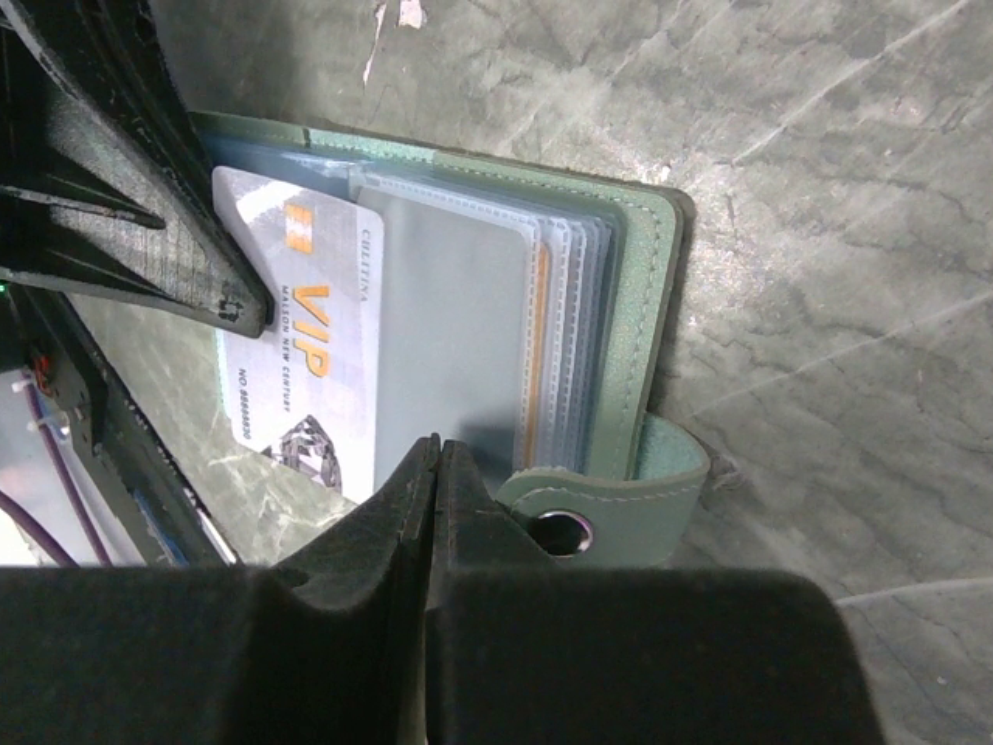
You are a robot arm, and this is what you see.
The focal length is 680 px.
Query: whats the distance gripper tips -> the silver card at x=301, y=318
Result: 5.7 centimeters
